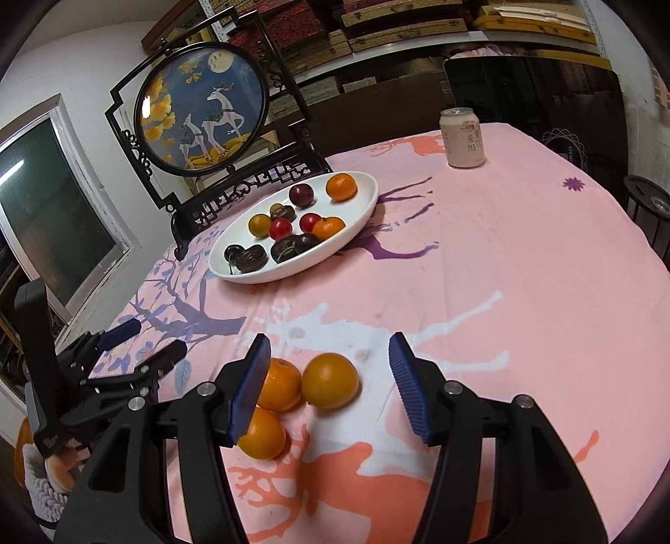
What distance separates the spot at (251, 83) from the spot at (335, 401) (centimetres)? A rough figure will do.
They're about 56 centimetres apart.

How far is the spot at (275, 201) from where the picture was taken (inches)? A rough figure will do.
It's about 17 inches away.

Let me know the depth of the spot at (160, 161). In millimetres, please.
I'd say 437 millimetres.

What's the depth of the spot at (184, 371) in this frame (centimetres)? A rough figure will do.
Depth: 24 centimetres.

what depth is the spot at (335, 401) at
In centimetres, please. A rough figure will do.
It's about 14 centimetres away.

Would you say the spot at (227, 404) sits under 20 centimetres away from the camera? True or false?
true

